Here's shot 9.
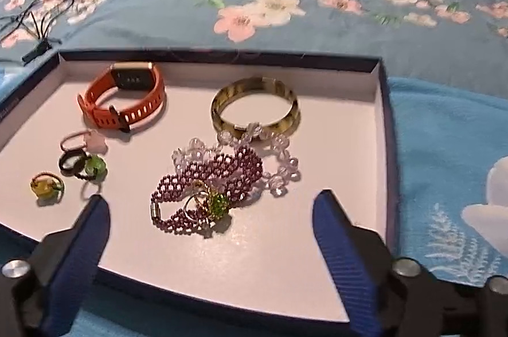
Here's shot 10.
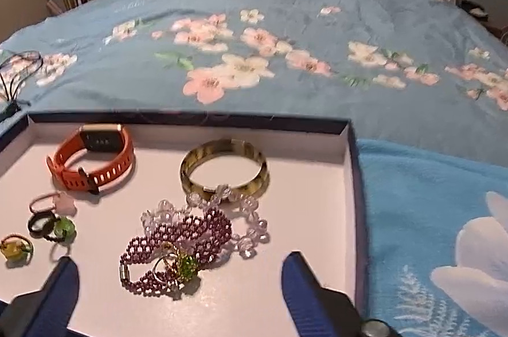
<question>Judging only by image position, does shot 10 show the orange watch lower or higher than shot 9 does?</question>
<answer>lower</answer>
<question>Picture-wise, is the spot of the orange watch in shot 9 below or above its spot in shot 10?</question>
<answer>above</answer>
